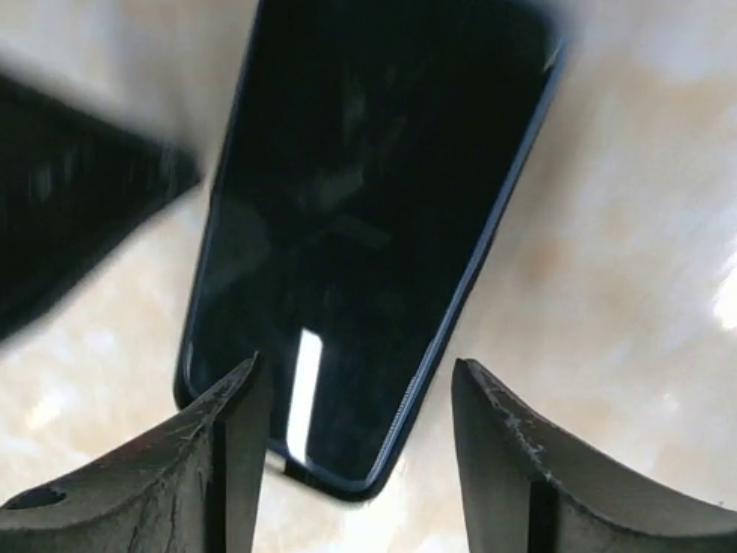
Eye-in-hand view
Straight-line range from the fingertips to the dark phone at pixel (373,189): 5 cm.
